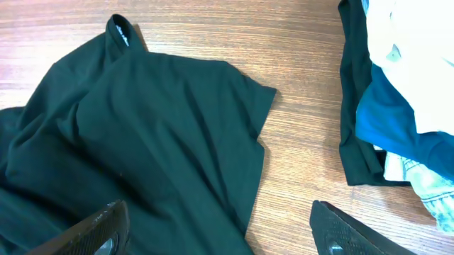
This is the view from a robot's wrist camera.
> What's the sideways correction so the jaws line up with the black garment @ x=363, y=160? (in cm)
Close to 16.2 cm to the right.
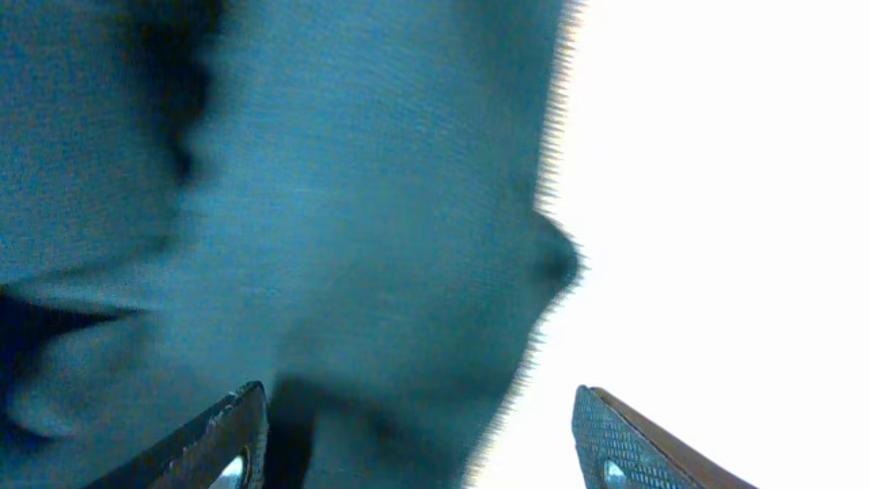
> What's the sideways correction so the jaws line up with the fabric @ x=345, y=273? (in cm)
Close to 2.7 cm to the left.
